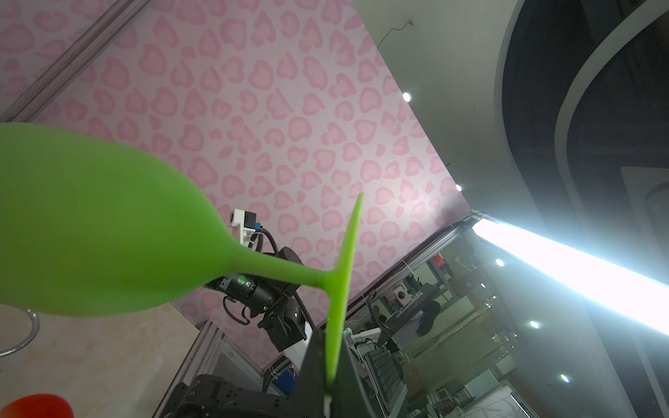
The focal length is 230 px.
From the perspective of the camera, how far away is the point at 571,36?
1.674 m

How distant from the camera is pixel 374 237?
0.809 m

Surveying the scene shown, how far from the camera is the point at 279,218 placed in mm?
769

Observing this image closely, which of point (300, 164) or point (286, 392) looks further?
point (286, 392)

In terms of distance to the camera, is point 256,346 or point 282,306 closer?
point 282,306

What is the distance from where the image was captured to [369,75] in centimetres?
69.7

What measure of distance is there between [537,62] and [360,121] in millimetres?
1984

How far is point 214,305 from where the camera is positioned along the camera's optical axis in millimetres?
803

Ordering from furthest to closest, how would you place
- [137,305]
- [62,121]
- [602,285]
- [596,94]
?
[596,94] > [62,121] > [602,285] > [137,305]

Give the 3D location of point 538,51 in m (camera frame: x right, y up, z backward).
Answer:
(1.570, 1.091, -1.722)

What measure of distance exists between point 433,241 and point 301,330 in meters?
0.558

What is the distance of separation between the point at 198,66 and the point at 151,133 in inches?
8.90

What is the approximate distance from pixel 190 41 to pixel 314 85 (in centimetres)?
34.5

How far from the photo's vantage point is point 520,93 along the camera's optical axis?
6.163 ft

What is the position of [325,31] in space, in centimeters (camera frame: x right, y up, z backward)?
(0.1, 46.7, -65.7)

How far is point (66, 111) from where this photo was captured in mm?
635

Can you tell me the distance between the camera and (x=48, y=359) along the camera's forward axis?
431 mm
